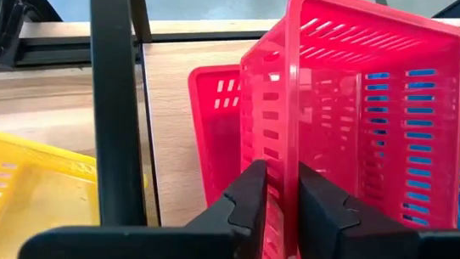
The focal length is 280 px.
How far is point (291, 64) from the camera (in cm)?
8.6
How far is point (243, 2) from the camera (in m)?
1.267
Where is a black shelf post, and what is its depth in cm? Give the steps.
Pixel: (117, 98)
Endpoints: (93, 99), (134, 96)
Span in pixels = √((134 − 93)² + (99 − 96)²) = 41 px
Actual span ≈ 1.1 cm
Distance from the camera = focal length × actual span ÷ span in pixels = 280 × 1.1 ÷ 41 = 7.5 cm
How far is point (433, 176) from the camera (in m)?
0.140
